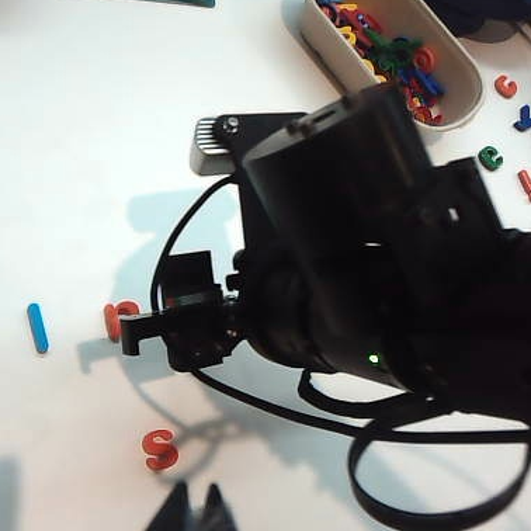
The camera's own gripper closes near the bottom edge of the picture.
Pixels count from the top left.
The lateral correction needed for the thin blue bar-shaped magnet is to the left.
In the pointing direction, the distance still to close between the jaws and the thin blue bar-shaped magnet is 26.3 cm.
